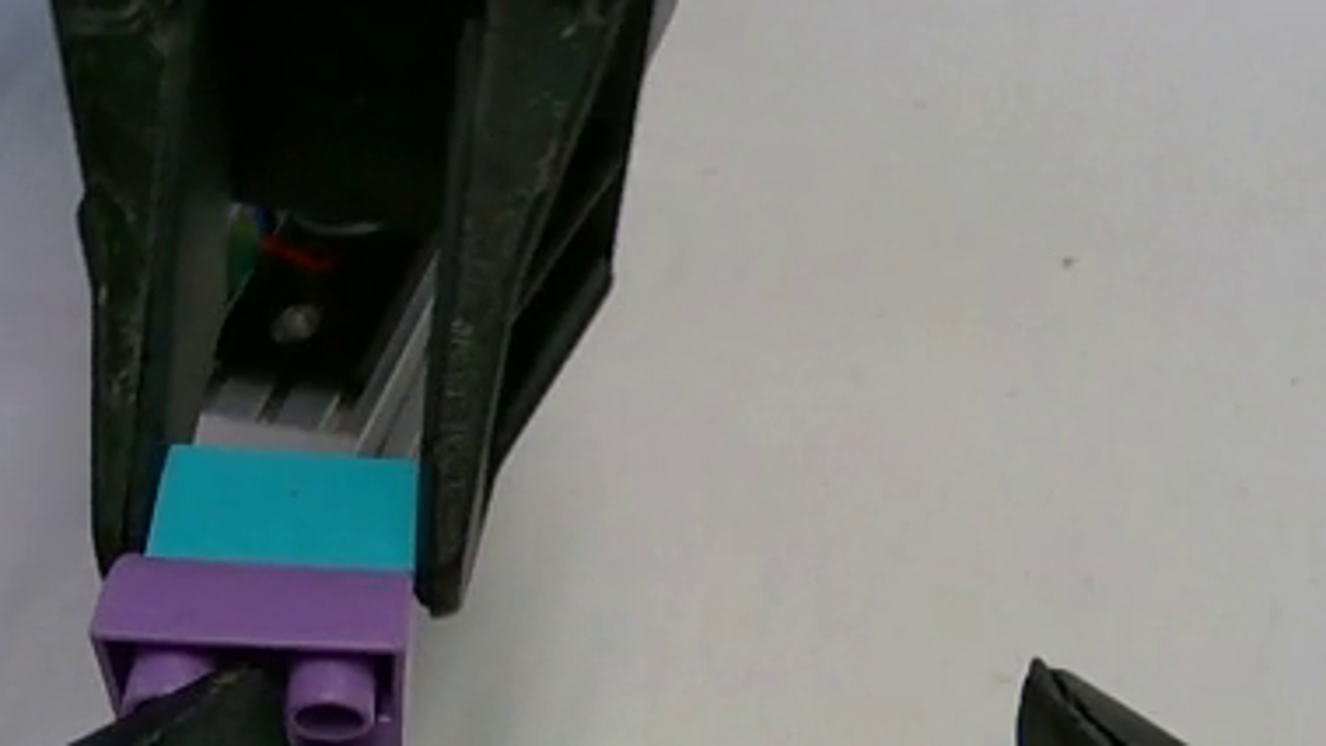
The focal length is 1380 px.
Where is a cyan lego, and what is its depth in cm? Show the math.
Pixel: (232, 502)
Edges: (158, 499), (413, 516)
Apparent span = √((413 - 158)² + (516 - 499)²) = 256 px
Actual span ≈ 3.0 cm
Depth = focal length · actual span / apparent span = 1380 · 3.0 / 256 = 16.2 cm
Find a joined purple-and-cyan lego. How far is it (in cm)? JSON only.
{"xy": [180, 618], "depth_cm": 14.2}
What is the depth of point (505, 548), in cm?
49.3
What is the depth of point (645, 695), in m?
0.452
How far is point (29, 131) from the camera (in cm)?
67.2
